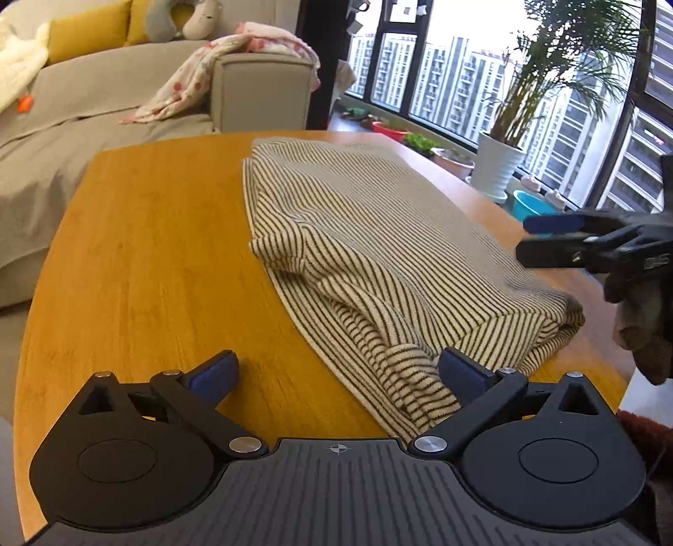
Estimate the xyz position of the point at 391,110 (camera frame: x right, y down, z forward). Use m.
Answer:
(0.562, -1.748, 2.932)

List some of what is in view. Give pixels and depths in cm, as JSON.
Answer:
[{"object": "wooden table", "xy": [147, 252], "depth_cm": 20.9}, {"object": "pink patterned blanket", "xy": [202, 72], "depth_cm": 67.6}, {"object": "grey sofa", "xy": [105, 84], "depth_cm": 79.6}]

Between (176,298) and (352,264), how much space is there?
112 mm

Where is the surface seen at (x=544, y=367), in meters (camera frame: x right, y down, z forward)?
(0.149, 0.064, 0.185)

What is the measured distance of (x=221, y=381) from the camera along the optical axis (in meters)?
0.12

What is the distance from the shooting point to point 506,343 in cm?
15.7

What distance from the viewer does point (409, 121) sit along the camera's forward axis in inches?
105.43

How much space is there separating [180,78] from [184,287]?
0.86 m

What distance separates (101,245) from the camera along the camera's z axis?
0.673ft

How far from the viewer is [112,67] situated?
30.61 inches

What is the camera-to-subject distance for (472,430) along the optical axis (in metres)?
0.06

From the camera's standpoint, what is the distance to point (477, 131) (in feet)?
7.27

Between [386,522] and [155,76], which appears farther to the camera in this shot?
[155,76]

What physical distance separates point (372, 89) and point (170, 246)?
11.921 ft

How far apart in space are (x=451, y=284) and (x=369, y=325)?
0.176 feet

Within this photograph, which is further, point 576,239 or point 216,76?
point 216,76

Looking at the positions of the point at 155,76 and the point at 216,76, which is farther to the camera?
the point at 155,76

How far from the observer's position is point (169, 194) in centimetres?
28.0
